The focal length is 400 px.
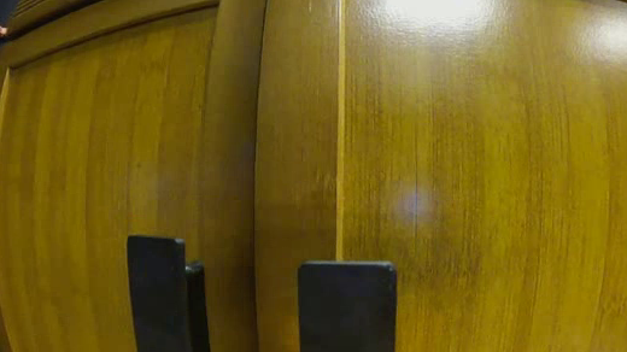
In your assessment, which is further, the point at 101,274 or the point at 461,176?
the point at 101,274

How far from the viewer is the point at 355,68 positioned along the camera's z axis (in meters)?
0.16

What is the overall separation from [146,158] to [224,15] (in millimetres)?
99

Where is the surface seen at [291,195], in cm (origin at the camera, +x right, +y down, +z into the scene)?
(-0.9, 0.9, 15.3)

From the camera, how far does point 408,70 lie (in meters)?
0.16

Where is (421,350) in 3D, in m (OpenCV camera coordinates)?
(0.048, 0.088, 0.151)

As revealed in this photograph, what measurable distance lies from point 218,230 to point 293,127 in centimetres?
7.1

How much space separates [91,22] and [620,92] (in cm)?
32.0

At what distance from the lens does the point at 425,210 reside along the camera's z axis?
154 mm

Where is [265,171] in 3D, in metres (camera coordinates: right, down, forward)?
(-0.019, -0.002, 0.156)

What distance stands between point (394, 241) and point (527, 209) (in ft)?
0.20

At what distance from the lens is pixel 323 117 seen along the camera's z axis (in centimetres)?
15.4

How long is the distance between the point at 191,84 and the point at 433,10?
0.13 meters

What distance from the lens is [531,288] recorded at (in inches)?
5.65

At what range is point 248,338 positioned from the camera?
17.5 cm

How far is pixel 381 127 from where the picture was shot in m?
0.16

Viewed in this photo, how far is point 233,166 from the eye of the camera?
0.18 metres

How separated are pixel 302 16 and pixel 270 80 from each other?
3.7 cm

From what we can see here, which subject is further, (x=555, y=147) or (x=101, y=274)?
(x=101, y=274)

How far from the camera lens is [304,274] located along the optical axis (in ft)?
0.38

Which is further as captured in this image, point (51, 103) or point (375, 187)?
point (51, 103)
